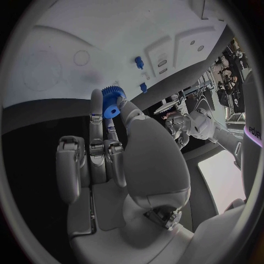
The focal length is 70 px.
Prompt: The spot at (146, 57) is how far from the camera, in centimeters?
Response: 12.0cm

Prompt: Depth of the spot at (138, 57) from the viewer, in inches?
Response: 4.5in

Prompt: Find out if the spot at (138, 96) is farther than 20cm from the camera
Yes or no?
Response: yes

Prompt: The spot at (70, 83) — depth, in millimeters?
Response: 98mm

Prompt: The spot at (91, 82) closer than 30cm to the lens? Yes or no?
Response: yes

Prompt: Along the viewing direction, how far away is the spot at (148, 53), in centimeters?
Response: 10.6cm

